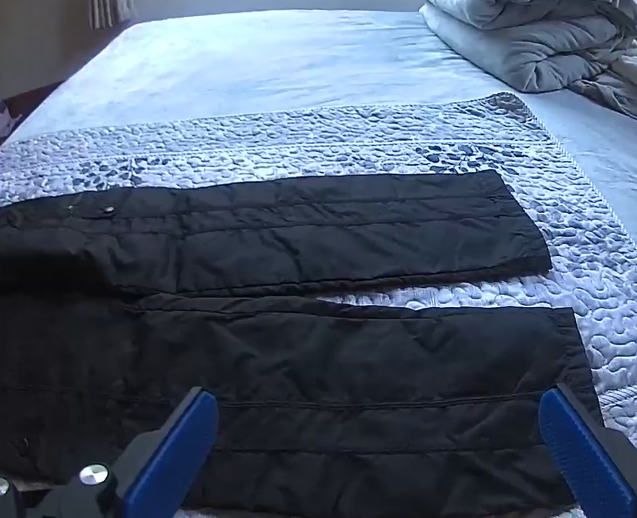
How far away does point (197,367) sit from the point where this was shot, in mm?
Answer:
321 mm.
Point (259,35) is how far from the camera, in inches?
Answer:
44.2 in.
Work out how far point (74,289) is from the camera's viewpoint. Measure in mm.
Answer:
383 mm.
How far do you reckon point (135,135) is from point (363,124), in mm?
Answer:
445 mm.
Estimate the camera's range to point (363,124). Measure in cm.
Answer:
69.8 cm.
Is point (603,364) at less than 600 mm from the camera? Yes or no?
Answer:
Yes.
